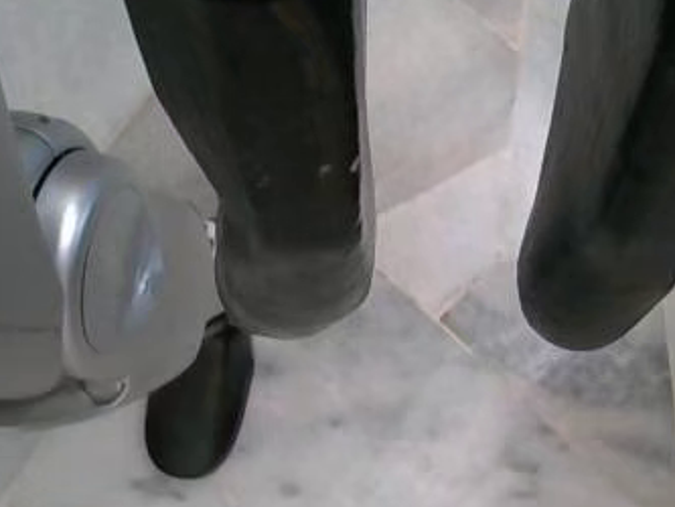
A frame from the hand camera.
| distance between the silver leg joint at column 110, row 278 and the point at column 659, row 268 (centimetres) | 22.4 |
| distance between the point at column 268, row 195 and the point at column 71, row 169 (centimetres) | 20.8 |
| distance between the point at column 116, row 201 and the point at column 603, row 445 (centimetres) | 46.3 |
| distance between the point at column 570, row 477 and the point at column 179, row 301 (centimetres) | 38.9 |
| estimated depth of the silver leg joint at column 110, row 278 (centimetres) | 27.3 |
| nearer of the point at column 570, row 477 and the point at column 71, row 169 | point at column 71, row 169 |
| depth excess of the point at column 603, row 445 over the point at column 659, row 268 (centimetres) | 52.6 |
| depth of the point at column 268, row 195 (centimetres) | 7.0 |
